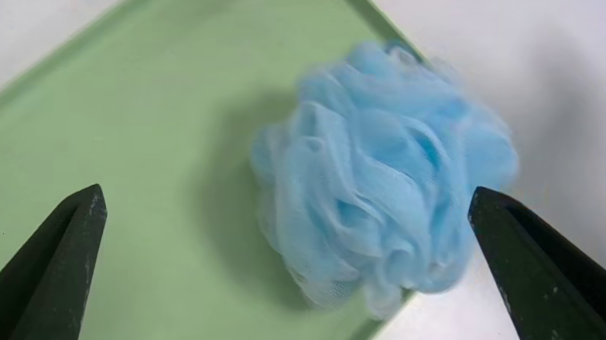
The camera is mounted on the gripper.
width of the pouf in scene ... 4.7 inches.
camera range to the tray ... 12.5 inches.
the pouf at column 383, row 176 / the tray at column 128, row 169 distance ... 6.5 inches.
